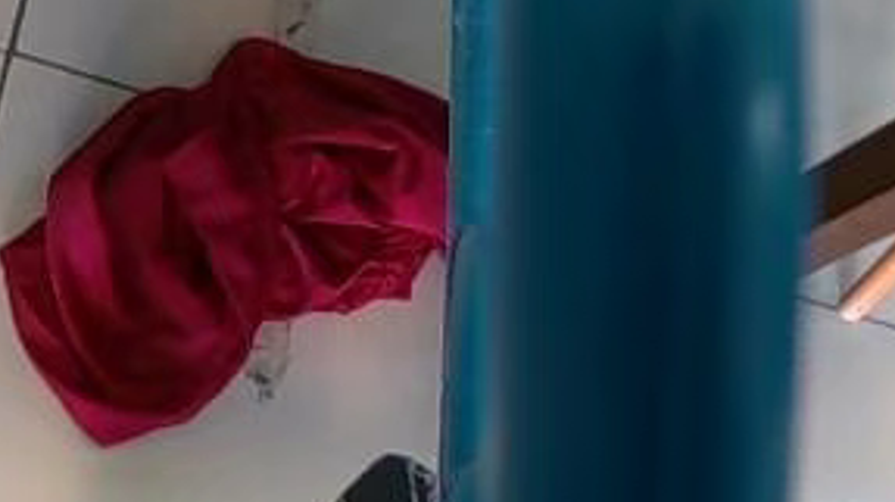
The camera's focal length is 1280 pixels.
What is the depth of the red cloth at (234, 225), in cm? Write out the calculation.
True span ~ 16.5 cm
Opposite edges: (159, 91), (286, 317)
Apparent span = sqrt((286 - 159)**2 + (317 - 91)**2) = 259 px
Distance from the camera = focal length * true span / apparent span = 1280 * 16.5 / 259 = 81.5 cm
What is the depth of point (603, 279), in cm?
5.4
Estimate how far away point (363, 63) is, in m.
0.92
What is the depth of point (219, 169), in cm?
77.8
